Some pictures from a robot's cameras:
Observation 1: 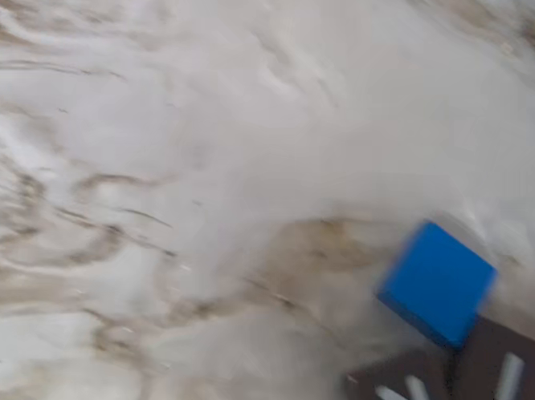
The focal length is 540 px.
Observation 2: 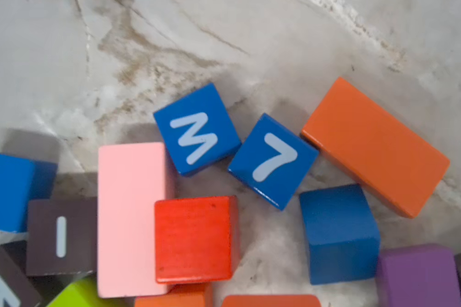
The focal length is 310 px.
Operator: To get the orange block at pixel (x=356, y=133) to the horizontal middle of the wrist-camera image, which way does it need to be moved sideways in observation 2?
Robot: left
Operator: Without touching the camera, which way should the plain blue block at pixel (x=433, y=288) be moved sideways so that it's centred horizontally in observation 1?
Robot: left
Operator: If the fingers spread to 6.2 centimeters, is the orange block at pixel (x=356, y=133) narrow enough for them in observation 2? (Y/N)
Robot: Y
